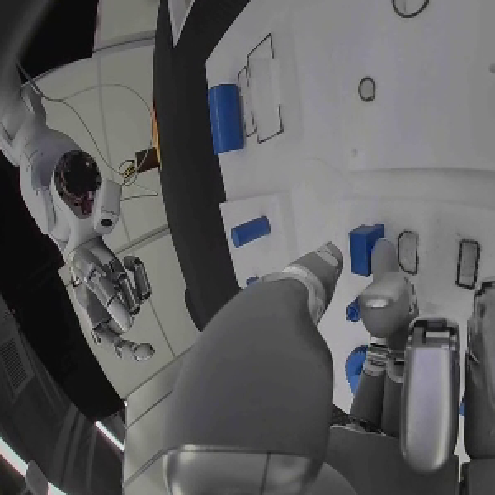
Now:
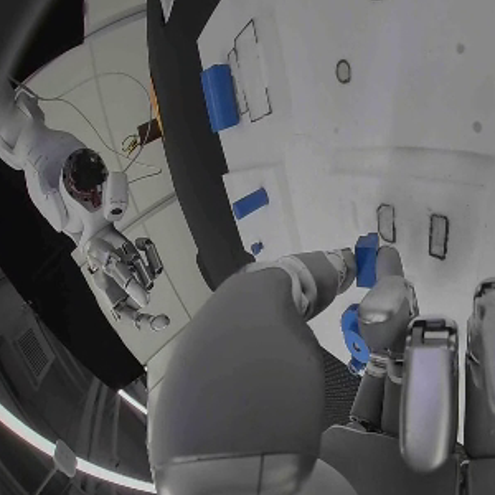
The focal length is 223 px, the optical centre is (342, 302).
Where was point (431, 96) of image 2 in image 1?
[463, 115]
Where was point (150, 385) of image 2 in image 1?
[129, 421]
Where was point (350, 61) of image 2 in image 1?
[375, 79]
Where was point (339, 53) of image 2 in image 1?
[363, 71]
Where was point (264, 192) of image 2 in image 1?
[266, 220]
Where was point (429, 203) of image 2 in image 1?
[458, 228]
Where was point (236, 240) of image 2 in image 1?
[230, 274]
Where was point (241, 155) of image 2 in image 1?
[242, 182]
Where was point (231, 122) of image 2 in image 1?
[235, 145]
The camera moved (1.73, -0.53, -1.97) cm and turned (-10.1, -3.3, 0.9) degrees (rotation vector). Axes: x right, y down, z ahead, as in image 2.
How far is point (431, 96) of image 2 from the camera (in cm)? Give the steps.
Same point in image 1: (463, 115)
Lens distortion: too large to triangulate
Depth ~ 8.4 cm
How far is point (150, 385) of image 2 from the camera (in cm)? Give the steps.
Same point in image 1: (129, 421)
Lens distortion: too large to triangulate
Depth ~ 178.7 cm
